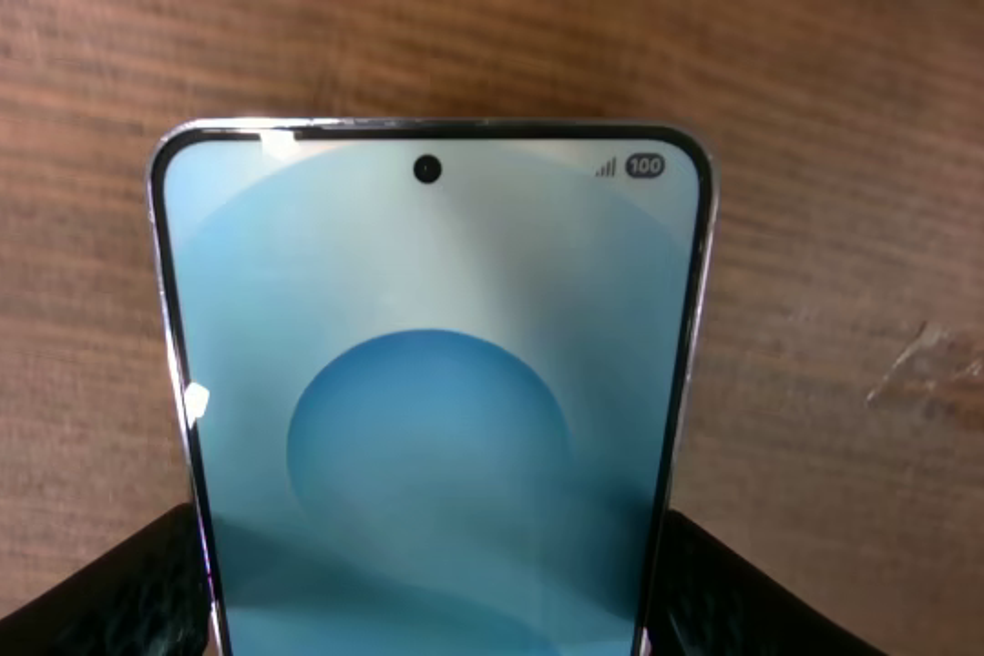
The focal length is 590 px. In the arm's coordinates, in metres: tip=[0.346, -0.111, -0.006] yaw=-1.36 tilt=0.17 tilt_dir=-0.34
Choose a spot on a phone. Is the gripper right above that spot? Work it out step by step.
Phone: pixel (430, 401)
Going straight down, the gripper lands at: (424, 539)
Gap right in the image ≈ 0.000 m
Gap up in the image ≈ 0.028 m
Image right, in the arm's axes = (cos(yaw), sin(yaw)) = (cos(-1.36), sin(-1.36)) = (0.209, -0.978)
Image up, in the arm's axes = (-sin(yaw), cos(yaw)) = (0.978, 0.209)
Move = gap right * image right + gap up * image up = 0.000 * (0.209, -0.978) + 0.028 * (0.978, 0.209) = (0.027, 0.006) m
Goal = tip + move = (0.346, -0.111) + (0.027, 0.006) = (0.373, -0.105) m
Distance to move = sqrt(0.027^2 + 0.006^2) = 0.028 m
Lined up (within 0.02 m)? 0.028 >= 0.02, so no
